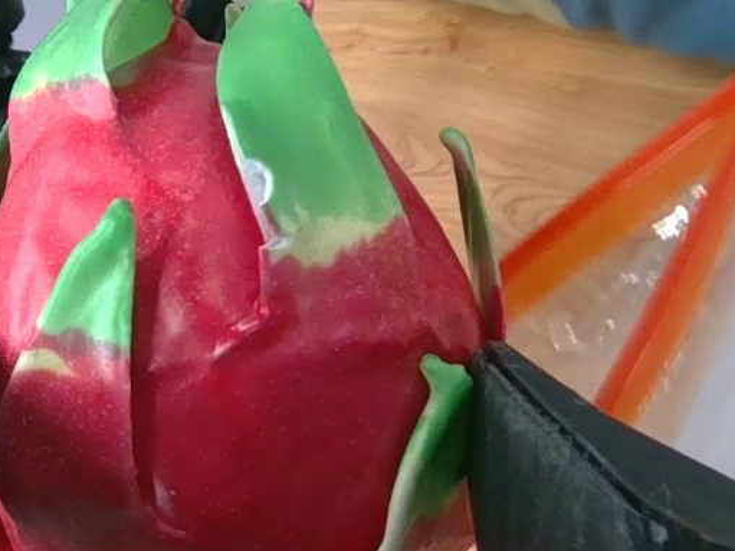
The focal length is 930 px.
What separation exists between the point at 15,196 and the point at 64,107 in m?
0.014

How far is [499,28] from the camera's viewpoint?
1.810ft

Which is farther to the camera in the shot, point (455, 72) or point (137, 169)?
point (455, 72)

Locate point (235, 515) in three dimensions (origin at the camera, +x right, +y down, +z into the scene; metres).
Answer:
(-0.017, 0.030, 0.117)

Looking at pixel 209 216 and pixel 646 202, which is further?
pixel 646 202

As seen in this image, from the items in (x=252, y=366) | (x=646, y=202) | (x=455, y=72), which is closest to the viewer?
(x=252, y=366)

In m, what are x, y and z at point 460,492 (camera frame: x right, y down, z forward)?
(0.013, 0.031, 0.135)

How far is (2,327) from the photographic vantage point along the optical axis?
12.2cm

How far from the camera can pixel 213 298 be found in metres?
0.113

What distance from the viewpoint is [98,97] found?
12.2 centimetres

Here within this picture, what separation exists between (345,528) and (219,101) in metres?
0.059

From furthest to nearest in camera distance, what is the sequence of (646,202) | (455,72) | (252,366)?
(455,72)
(646,202)
(252,366)

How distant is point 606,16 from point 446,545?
348 mm

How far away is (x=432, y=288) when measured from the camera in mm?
128

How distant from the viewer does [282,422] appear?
4.55 inches

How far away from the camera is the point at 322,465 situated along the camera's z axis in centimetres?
11.9

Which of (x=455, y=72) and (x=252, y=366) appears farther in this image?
(x=455, y=72)

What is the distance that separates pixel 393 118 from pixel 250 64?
0.463 meters

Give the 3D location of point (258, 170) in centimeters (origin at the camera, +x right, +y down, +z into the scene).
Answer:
(-1.4, -1.3, 11.4)

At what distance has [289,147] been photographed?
117mm

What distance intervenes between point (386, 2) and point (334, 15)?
48mm

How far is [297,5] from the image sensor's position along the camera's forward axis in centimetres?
13.2
